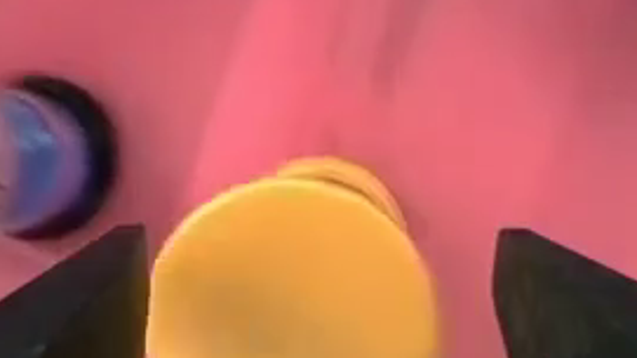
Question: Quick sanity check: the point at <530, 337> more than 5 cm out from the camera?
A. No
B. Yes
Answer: B. Yes

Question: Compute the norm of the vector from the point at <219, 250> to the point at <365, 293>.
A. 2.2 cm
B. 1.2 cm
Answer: A. 2.2 cm

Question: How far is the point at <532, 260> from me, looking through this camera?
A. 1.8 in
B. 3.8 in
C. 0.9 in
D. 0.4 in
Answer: B. 3.8 in

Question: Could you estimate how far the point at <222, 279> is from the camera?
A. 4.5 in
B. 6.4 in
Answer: A. 4.5 in

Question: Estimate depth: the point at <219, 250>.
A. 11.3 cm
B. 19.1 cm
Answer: A. 11.3 cm

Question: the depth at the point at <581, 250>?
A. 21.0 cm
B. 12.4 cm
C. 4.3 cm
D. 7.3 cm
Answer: A. 21.0 cm

